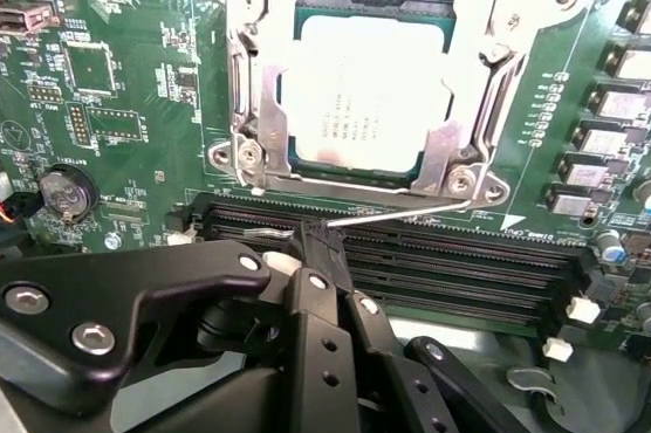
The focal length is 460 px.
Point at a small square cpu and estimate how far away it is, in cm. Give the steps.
Location: (368, 100)
Endpoints: (281, 85), (444, 100)
Size in the image = √((444 − 281)² + (100 − 85)²) = 164 px
Actual size ≈ 4.8 cm
Depth = focal length × actual size ÷ size in the image = 460 × 4.8 ÷ 164 = 13.5 cm
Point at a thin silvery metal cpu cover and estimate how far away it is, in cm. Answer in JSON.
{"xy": [261, 111], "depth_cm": 14.5}
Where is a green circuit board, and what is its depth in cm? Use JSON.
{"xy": [129, 70], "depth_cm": 15.3}
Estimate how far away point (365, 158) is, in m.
0.146
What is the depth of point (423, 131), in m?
0.138
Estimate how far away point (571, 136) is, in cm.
13.6
